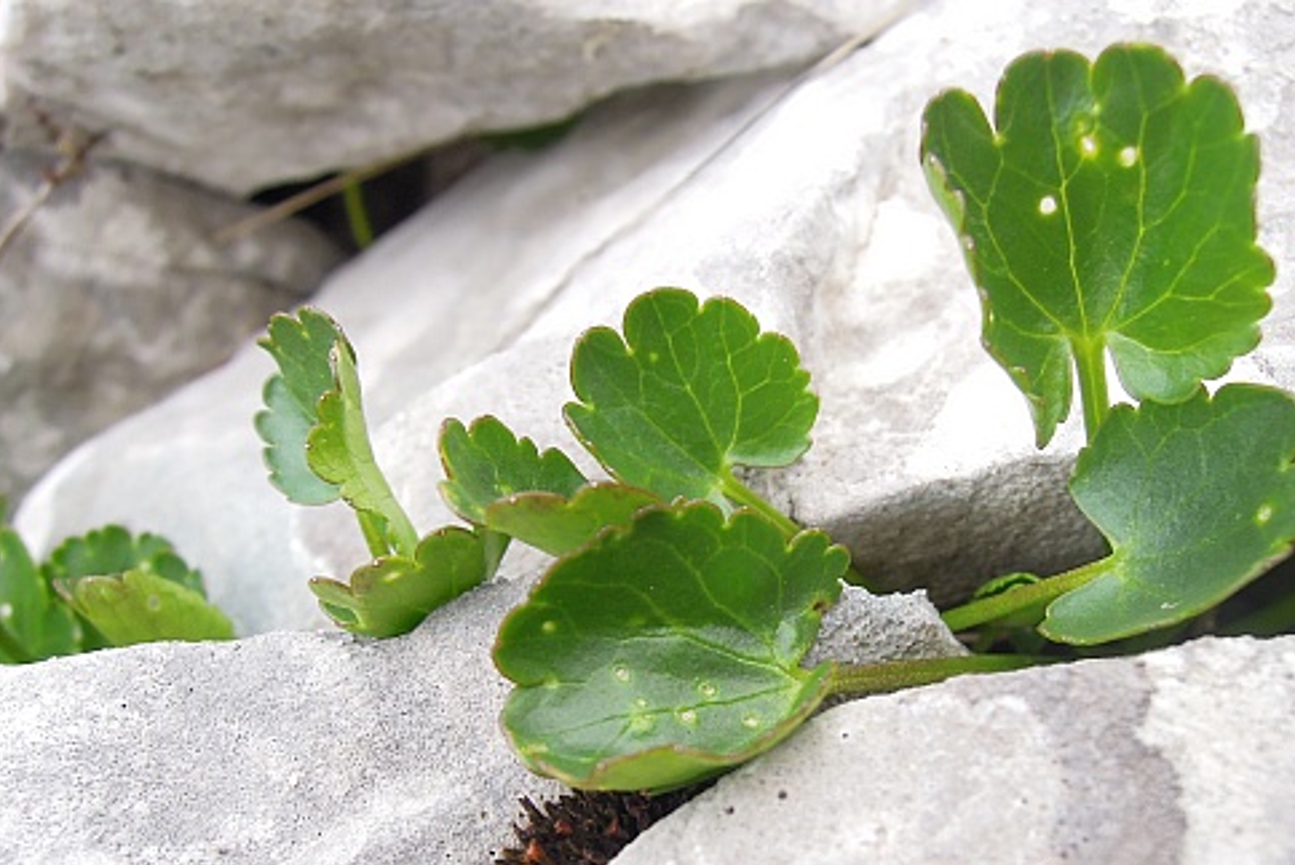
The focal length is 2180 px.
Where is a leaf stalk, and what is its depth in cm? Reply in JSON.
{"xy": [1023, 601], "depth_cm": 16.5}
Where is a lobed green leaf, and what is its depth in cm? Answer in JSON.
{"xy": [1103, 223], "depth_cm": 15.4}
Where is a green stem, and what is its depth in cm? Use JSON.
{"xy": [924, 670], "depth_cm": 15.9}
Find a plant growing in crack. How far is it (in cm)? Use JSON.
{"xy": [1058, 303], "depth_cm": 15.7}
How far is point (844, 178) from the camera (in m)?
0.20
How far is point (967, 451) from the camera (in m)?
0.18
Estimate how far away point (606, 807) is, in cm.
16.0
